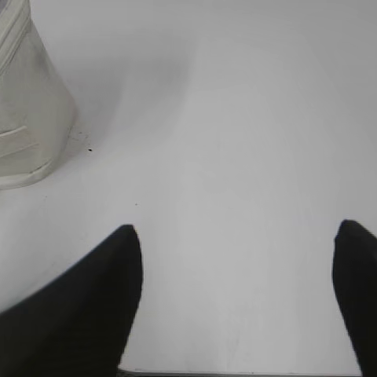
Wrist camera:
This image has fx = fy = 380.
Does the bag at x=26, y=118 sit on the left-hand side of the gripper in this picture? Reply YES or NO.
YES
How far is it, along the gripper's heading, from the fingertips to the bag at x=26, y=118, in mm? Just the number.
232
